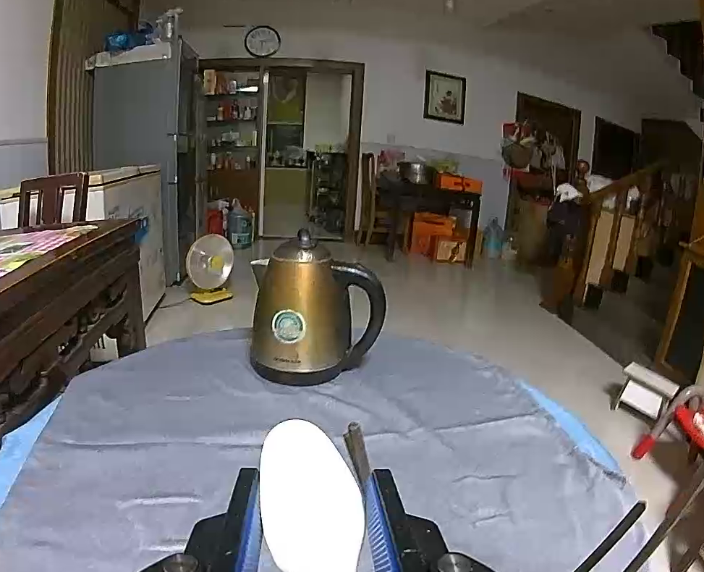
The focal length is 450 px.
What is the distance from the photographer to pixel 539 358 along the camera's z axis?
2.40 meters

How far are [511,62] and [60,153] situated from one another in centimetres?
470.8

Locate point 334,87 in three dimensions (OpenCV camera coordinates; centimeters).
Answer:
(-15.1, -229.1, 475.4)

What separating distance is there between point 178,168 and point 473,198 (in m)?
2.78

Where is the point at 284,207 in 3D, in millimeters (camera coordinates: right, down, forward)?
(-778, -944, 5187)

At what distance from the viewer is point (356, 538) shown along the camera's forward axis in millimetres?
108

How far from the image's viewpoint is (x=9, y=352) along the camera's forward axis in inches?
18.64

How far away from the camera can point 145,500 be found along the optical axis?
405 millimetres

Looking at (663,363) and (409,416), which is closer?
(409,416)

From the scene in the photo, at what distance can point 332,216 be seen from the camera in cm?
526.6

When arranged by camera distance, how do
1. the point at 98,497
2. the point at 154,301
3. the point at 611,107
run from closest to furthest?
the point at 98,497 → the point at 154,301 → the point at 611,107

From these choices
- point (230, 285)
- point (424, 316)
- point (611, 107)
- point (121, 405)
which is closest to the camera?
point (121, 405)

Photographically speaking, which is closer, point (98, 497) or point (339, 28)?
point (98, 497)

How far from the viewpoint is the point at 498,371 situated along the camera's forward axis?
804 millimetres

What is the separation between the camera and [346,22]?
4.25 metres

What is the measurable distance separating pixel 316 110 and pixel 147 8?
2218mm

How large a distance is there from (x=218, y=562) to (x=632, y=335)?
3086mm

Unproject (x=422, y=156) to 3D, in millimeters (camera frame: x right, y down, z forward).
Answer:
(795, -1474, 4819)

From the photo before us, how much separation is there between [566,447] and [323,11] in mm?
4889

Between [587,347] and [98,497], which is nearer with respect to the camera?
[98,497]

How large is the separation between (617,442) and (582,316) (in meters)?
1.54

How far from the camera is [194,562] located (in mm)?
68

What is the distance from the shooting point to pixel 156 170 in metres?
2.47
